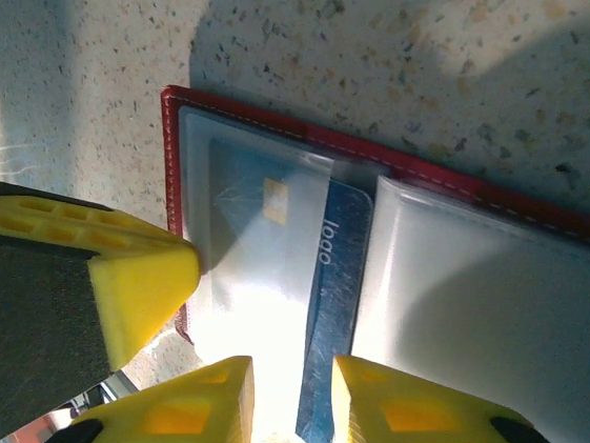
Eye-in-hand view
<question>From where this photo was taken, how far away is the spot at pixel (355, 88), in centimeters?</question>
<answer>9.0</answer>
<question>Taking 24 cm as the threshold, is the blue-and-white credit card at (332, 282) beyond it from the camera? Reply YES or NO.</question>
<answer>NO</answer>
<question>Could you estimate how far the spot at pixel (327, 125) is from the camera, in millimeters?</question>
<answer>98</answer>
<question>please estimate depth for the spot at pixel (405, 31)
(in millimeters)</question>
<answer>79</answer>
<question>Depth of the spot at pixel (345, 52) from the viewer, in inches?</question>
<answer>3.5</answer>
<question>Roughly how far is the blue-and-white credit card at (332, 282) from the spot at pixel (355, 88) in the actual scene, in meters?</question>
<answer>0.046</answer>
